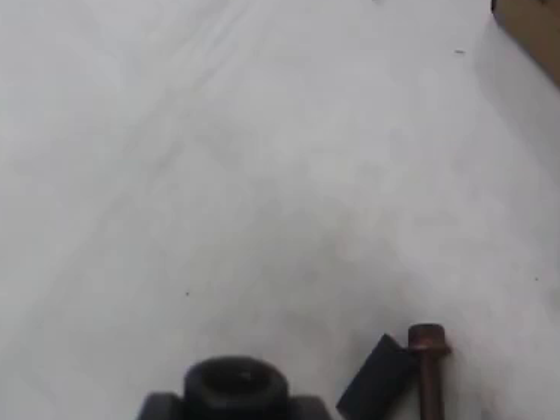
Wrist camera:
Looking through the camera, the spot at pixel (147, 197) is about 0.324 meters away.
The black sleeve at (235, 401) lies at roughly 0.107 meters from the camera.
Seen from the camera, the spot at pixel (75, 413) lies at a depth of 0.319 meters.
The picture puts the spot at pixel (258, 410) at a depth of 0.106 meters.
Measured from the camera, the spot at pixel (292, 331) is 0.294 meters away.
